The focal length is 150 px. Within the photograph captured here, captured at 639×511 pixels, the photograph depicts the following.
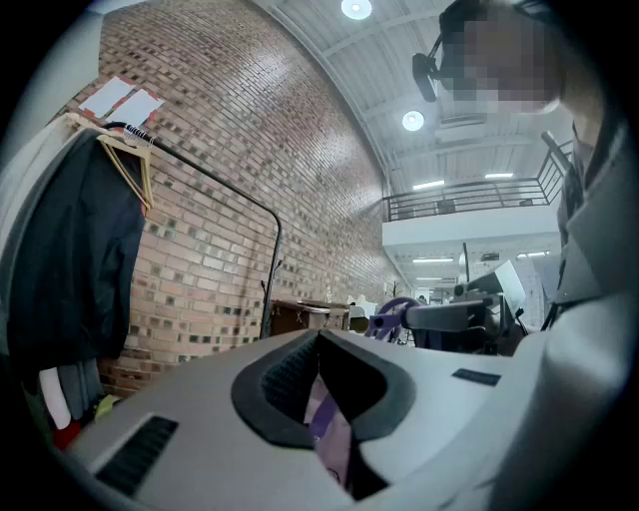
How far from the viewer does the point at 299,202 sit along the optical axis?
4.313 ft

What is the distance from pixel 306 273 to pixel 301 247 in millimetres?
249

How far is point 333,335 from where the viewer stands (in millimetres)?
98

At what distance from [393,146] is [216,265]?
5.945 meters

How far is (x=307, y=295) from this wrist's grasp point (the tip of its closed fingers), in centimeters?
128.3

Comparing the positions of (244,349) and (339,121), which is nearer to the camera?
(244,349)

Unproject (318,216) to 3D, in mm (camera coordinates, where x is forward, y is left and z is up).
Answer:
(1540, 30, 408)

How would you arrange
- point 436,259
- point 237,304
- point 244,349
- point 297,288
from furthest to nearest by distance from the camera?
point 436,259 → point 297,288 → point 237,304 → point 244,349

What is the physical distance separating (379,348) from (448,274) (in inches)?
272.14

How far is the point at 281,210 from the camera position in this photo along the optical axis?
1147 mm

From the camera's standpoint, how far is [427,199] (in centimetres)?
365.7

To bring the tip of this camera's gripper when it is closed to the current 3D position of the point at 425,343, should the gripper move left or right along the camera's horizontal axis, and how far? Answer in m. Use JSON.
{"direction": "right", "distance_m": 0.134}

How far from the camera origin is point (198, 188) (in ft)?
2.161

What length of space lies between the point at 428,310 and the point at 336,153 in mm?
2448

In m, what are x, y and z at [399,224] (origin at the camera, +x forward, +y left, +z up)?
(3.664, -2.075, 0.820)

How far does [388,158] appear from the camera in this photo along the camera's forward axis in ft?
14.735

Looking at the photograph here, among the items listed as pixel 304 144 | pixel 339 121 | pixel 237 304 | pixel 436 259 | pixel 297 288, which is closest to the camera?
pixel 237 304

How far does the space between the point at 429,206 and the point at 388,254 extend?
1822 millimetres

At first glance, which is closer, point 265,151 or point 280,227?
point 280,227

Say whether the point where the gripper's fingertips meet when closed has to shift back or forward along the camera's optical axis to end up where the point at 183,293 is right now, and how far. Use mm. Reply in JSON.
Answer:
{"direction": "forward", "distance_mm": 484}

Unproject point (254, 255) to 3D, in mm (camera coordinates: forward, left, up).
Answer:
(947, 440, -6)

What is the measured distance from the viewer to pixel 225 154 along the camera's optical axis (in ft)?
2.509

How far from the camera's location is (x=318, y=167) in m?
1.586

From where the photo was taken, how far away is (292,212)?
1241mm

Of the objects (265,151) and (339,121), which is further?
(339,121)

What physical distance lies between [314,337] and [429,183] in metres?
6.819

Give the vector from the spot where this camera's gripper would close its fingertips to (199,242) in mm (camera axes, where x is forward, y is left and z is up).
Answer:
(565, 654, 123)
